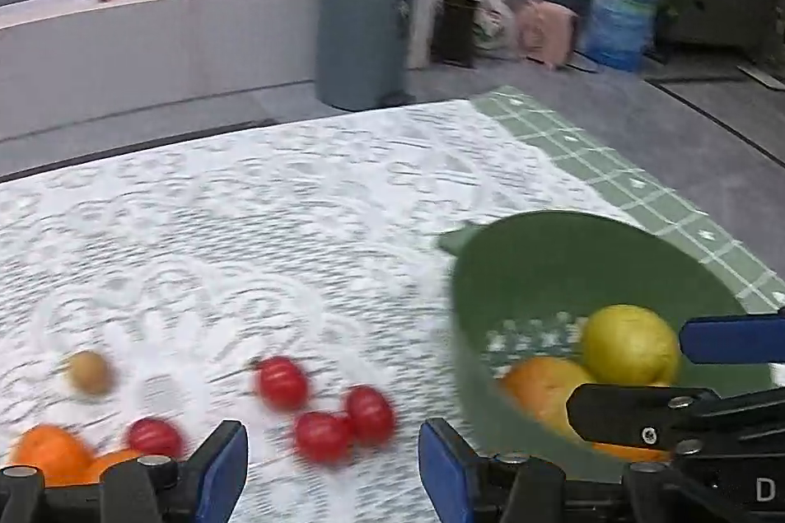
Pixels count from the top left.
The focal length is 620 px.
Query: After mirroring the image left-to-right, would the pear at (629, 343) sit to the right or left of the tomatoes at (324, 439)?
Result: Left
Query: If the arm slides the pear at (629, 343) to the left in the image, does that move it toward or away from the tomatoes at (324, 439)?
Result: Toward
